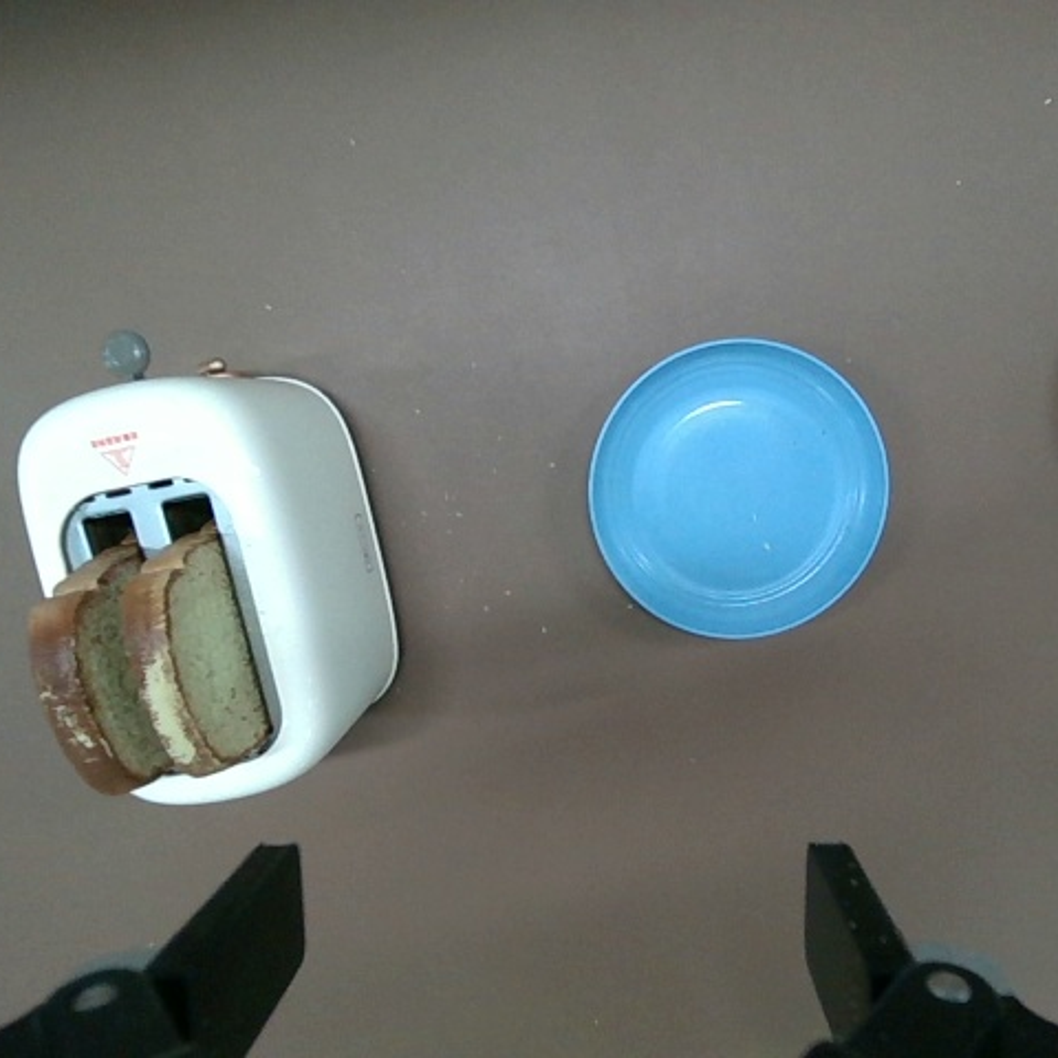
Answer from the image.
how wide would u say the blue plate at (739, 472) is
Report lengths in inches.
Around 7.8 inches, I'd say.
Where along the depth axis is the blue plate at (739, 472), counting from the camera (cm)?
Close to 57.9 centimeters.
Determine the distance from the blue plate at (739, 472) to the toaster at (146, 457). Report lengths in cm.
They're about 35.5 centimeters apart.
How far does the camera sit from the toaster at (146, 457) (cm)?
I'd say 42.0 centimeters.
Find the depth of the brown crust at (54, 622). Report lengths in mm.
Around 368 millimeters.
